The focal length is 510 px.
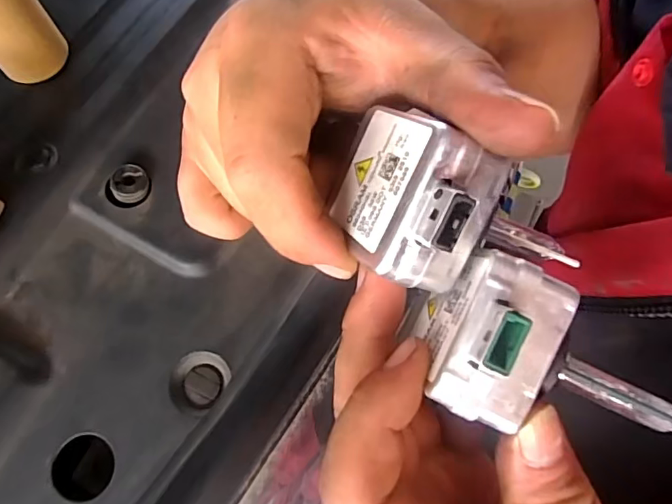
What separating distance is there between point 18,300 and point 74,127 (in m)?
0.108

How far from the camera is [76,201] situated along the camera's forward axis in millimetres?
290

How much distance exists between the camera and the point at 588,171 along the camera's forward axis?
0.277 metres

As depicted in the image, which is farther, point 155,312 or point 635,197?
point 155,312

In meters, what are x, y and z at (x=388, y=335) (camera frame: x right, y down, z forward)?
(0.015, 0.024, 0.152)

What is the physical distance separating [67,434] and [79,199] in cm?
13.0

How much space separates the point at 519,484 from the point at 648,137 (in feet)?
0.576

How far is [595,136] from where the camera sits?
27.0cm

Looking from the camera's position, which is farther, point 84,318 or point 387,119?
point 84,318

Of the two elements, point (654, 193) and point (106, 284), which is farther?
point (106, 284)

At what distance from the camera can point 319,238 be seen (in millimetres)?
136

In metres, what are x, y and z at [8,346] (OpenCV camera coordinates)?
(-0.173, 0.050, 0.258)

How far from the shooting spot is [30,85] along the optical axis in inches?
11.84

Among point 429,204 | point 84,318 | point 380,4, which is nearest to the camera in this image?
point 429,204

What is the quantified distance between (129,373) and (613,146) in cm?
27.2

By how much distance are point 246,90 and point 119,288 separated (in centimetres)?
19.5

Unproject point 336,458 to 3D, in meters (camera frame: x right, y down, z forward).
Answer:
(0.000, 0.051, 0.131)

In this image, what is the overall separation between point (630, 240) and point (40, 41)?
33.2cm

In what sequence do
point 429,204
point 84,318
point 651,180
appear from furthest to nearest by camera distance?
point 84,318 > point 651,180 > point 429,204

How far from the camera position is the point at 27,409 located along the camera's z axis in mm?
254

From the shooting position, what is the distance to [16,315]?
268 millimetres

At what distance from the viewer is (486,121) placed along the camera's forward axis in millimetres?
119

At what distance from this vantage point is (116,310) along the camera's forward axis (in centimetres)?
27.8
